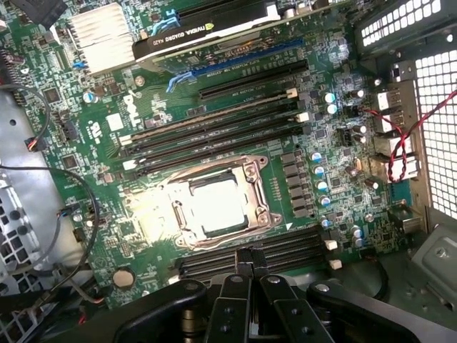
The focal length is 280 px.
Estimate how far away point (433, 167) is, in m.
0.202
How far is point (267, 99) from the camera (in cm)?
20.3
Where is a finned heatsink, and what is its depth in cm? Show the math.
Pixel: (101, 31)
Edges: (78, 48), (129, 31)
Apparent size = √((129 - 78)² + (48 - 31)²) = 54 px
True size ≈ 4.4 cm
Distance from the camera = focal length × true size / apparent size = 280 × 4.4 / 54 = 22.8 cm
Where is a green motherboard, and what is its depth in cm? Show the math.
Pixel: (129, 174)
Edges: (45, 157), (369, 97)
Apparent size = √((369 - 45)² + (157 - 97)²) = 330 px
True size ≈ 28.9 cm
Distance from the camera = focal length × true size / apparent size = 280 × 28.9 / 330 = 24.5 cm
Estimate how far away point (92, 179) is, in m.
0.257
